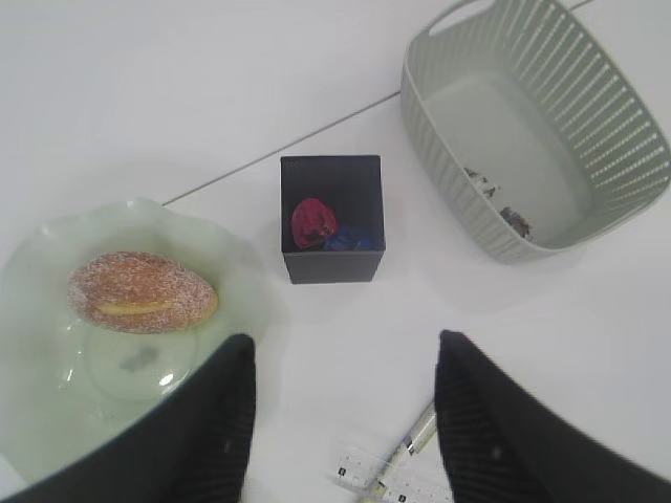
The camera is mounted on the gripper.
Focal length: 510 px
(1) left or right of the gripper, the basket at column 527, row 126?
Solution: right
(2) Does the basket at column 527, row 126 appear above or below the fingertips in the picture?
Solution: above
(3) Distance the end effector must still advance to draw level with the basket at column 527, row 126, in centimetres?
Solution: 39.7 cm
